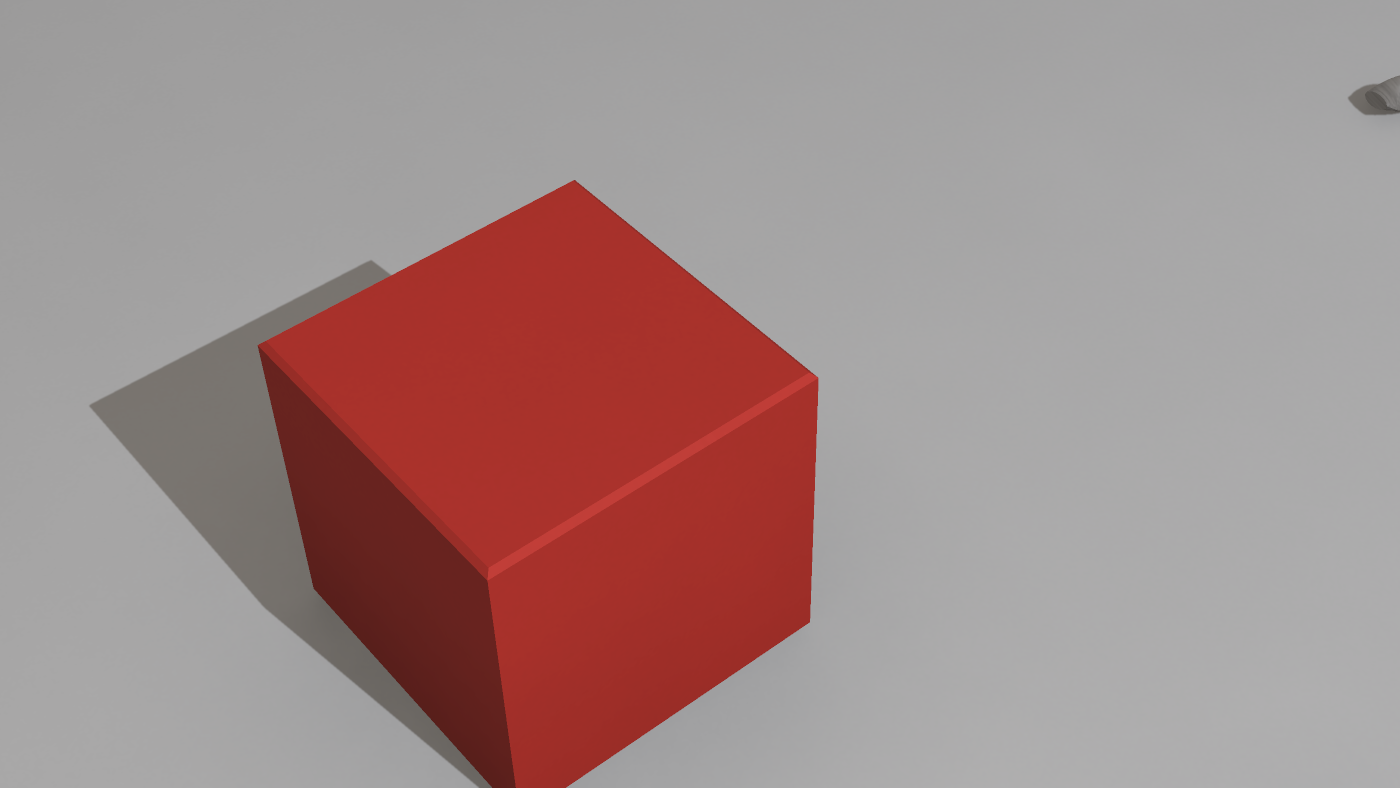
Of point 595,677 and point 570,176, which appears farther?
point 570,176

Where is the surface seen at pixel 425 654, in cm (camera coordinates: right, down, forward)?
(-3.6, 3.5, 28.0)

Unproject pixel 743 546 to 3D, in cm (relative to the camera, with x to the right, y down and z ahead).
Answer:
(0.6, 2.0, 27.9)

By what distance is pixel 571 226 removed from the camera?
28.8 centimetres

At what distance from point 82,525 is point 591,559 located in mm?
102

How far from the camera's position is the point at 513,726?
267mm

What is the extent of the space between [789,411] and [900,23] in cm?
16.0

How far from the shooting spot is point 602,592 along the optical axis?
0.862ft

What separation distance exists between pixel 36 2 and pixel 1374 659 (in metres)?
0.28

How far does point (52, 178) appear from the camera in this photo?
0.38m

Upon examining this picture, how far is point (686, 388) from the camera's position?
26.6 centimetres

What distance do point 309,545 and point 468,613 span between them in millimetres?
51

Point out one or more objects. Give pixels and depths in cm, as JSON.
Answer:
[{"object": "cube", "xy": [550, 484], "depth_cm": 25.4}]

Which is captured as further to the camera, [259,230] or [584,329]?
[259,230]

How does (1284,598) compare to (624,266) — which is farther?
(1284,598)

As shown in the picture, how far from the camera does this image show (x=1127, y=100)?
1.275 ft

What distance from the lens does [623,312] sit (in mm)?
276

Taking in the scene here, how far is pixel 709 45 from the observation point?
0.40 m
